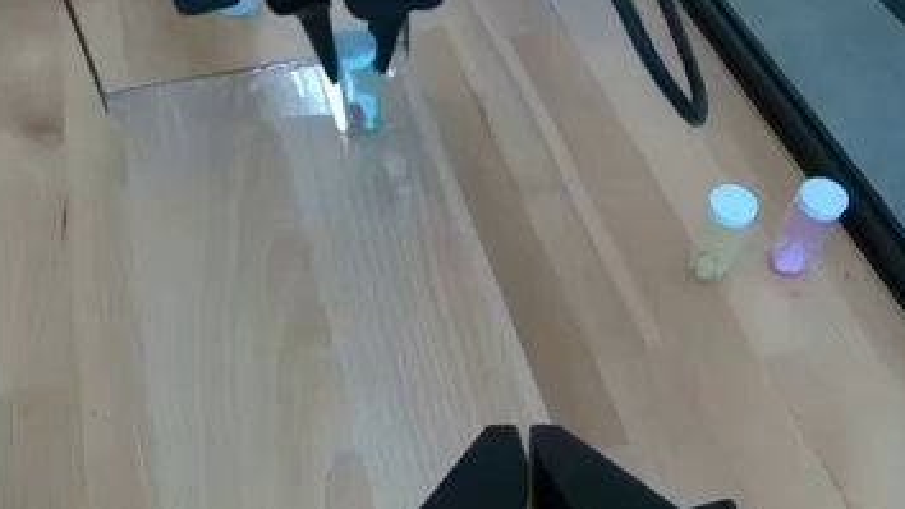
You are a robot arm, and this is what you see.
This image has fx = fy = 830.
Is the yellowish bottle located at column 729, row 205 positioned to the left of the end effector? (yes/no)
no
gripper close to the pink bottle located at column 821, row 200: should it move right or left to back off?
left
